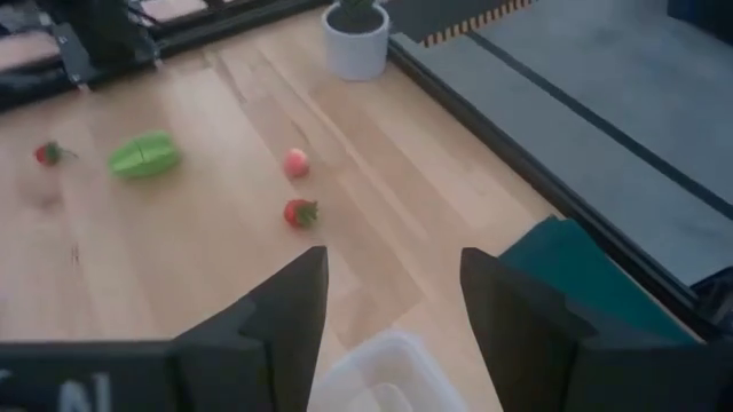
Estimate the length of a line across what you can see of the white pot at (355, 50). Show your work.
Actual size ≈ 8.8 cm
Opposite edges: (325, 40), (387, 44)
Size in the image = √((387 − 325)² + (44 − 40)²) = 62 px
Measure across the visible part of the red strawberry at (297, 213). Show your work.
Actual size ≈ 3.5 cm
Opposite edges: (284, 213), (316, 213)
Size in the image = 316 − 284 = 32 px
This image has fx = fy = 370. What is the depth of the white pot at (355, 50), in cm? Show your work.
Depth = focal length × actual size / size in the image = 370 × 8.8 / 62 = 52.5 cm
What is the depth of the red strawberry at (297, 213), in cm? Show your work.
Depth = focal length × actual size / size in the image = 370 × 3.5 / 32 = 40.5 cm
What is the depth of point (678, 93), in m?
1.89
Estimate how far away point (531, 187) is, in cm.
44.9
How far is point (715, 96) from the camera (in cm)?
186.7
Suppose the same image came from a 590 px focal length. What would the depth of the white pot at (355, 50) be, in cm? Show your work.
Depth = focal length × actual size / size in the image = 590 × 8.8 / 62 = 83.7 cm
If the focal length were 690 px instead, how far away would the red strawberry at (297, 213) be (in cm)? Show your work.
Depth = focal length × actual size / size in the image = 690 × 3.5 / 32 = 75.5 cm
